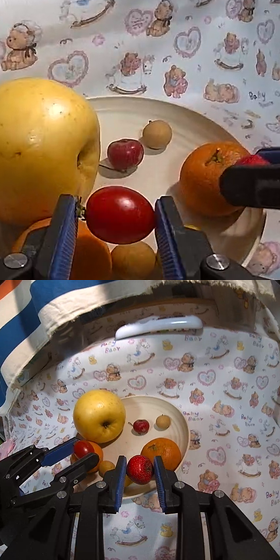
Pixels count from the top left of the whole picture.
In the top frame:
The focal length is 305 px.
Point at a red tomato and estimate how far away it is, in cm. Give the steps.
Pixel: (120, 215)
Opposite edges: (119, 186), (119, 243)
Apparent size = 243 - 186 = 57 px
Physical size ≈ 2.2 cm
Distance from the camera = focal length · physical size / apparent size = 305 · 2.2 / 57 = 11.8 cm
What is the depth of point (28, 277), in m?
0.07
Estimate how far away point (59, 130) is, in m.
0.15
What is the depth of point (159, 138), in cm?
23.5
